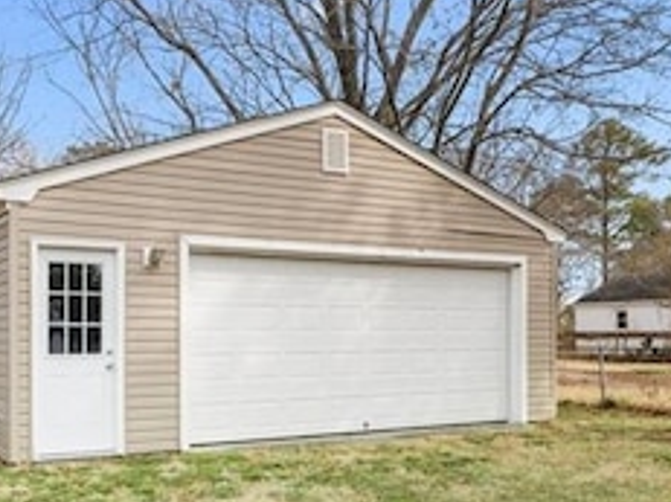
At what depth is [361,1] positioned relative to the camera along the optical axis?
1685 cm

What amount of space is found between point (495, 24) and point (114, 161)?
32.3ft

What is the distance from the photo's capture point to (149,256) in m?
8.26

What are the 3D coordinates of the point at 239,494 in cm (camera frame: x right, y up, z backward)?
(-72, -181, -624)

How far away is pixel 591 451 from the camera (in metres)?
8.87

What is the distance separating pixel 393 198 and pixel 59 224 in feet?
12.6

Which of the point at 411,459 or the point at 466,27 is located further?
the point at 466,27

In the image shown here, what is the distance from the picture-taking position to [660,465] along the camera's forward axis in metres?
8.00

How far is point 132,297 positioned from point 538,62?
1002 cm

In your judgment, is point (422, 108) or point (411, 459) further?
point (422, 108)

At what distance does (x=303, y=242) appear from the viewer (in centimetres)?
928

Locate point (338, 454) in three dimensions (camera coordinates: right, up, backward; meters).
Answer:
(0.01, -1.97, -8.28)

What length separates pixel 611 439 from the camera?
9803 millimetres

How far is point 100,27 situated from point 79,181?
966 centimetres

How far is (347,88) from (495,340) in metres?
7.31

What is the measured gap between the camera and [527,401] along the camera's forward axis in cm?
1090

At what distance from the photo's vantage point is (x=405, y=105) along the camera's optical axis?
16951 millimetres

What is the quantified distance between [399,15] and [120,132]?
5.80 m

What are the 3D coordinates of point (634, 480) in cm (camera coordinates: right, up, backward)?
(236, -187, -719)

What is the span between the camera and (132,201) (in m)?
8.23

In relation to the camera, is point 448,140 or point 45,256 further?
point 448,140
